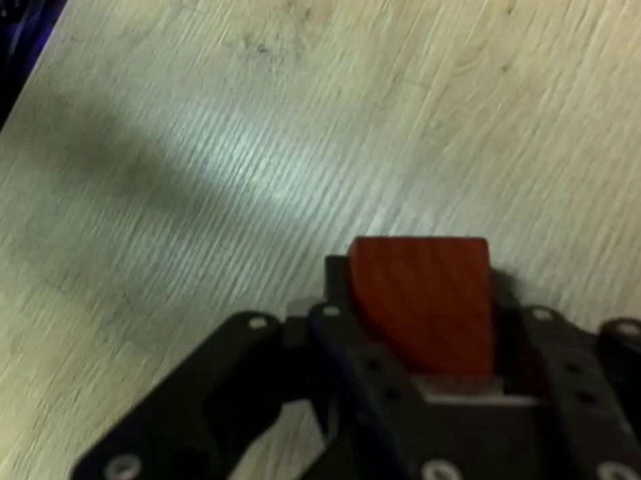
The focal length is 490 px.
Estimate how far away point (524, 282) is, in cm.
17.7
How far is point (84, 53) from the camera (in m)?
0.26
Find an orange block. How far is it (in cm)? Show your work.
Position in the image: (424, 299)
Opposite edges: (420, 374), (421, 237)
Size in the image = sqrt((421 - 420)^2 + (374 - 237)^2) = 137 px
Physical size ≈ 4.0 cm
Distance from the camera = focal length * physical size / size in the image = 490 * 4.0 / 137 = 14.3 cm
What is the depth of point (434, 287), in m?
0.14
